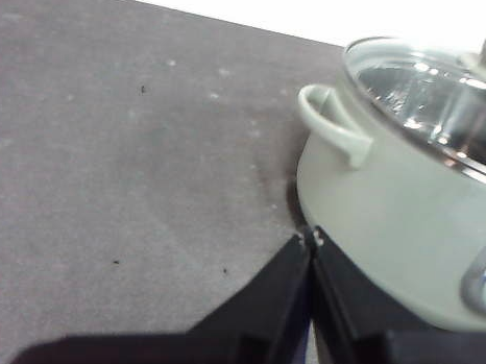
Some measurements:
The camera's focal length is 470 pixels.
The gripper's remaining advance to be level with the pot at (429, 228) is 15 cm.
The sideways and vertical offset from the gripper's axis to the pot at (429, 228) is 7 cm right and 8 cm down.
